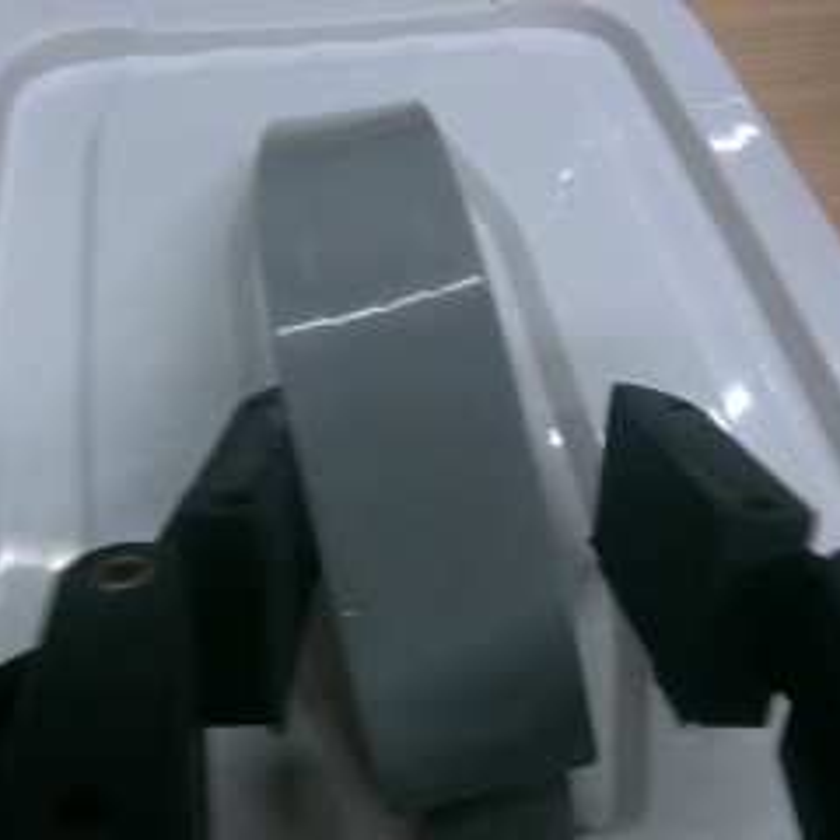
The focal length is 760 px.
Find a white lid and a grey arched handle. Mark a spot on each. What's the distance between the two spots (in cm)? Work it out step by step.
White lid: pixel (1, 351), depth ~ 13.0 cm
Grey arched handle: pixel (404, 404), depth ~ 8.4 cm
Offset in the image plane ~ 6.9 cm
Depth offset = 13.0 - 8.4 = 4.6 cm
Total distance = sqrt(offset in the image plane**2 + depth offset**2) = sqrt(6.9**2 + 4.6**2) = 8.3 cm
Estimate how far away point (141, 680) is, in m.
0.057
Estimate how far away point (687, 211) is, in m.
0.151
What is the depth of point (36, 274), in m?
0.138
